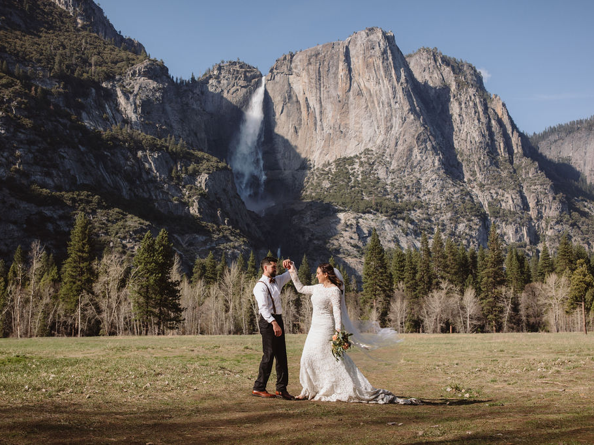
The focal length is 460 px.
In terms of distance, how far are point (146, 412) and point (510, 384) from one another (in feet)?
31.5

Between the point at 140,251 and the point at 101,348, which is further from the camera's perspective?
the point at 140,251

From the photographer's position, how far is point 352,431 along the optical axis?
271 inches

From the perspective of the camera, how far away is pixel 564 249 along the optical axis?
76842mm

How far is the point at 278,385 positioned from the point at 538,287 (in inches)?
2924

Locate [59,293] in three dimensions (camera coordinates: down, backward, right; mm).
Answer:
(8628, -56223, -28813)

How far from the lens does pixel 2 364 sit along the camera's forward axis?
1376 centimetres

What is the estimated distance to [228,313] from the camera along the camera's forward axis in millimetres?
75283

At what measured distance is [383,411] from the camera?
8673 mm

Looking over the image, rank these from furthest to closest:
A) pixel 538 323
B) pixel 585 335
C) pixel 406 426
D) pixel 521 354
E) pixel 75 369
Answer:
pixel 538 323, pixel 585 335, pixel 521 354, pixel 75 369, pixel 406 426

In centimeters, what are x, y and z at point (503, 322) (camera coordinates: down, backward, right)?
(1602, -7419, 3303)

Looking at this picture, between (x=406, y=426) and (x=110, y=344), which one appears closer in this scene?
(x=406, y=426)

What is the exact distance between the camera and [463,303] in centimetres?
7328

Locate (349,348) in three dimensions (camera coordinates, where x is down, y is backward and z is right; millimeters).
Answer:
(2786, -10190, 1147)

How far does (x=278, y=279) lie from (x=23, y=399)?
5.51m

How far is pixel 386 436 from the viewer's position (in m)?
6.49

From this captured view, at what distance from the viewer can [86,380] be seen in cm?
1127

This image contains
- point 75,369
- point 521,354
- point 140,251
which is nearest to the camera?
point 75,369

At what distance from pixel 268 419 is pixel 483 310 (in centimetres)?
7465

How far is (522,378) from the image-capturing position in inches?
535

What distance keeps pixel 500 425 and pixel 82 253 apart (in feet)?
184

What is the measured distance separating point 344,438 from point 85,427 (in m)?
3.82

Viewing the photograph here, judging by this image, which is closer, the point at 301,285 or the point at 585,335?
the point at 301,285
